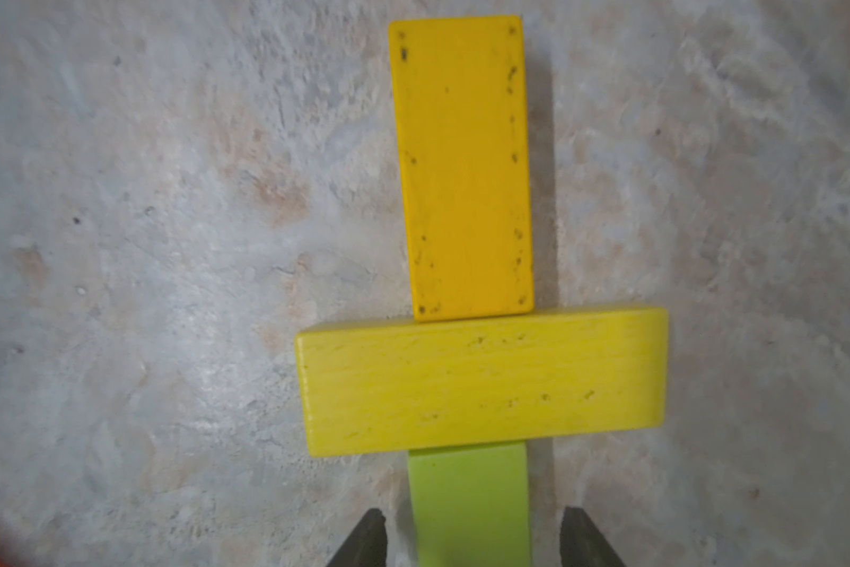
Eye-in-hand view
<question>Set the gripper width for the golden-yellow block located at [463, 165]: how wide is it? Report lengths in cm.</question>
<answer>3 centimeters</answer>
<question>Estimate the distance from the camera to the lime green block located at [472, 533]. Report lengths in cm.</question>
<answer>10 centimeters</answer>
